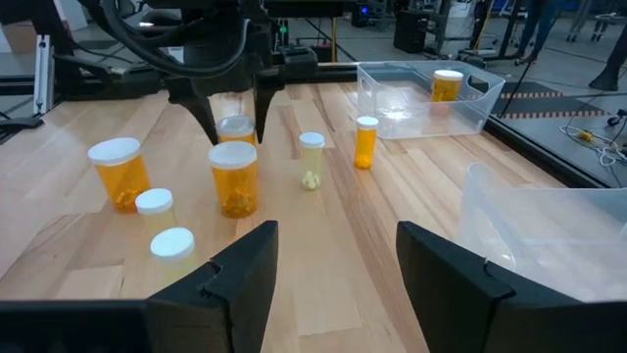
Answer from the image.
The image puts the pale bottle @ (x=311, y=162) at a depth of 35.3cm.
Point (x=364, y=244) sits 29.9cm from the camera.
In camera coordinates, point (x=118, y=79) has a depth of 60.7cm.
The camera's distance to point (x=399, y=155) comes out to 44.2cm.
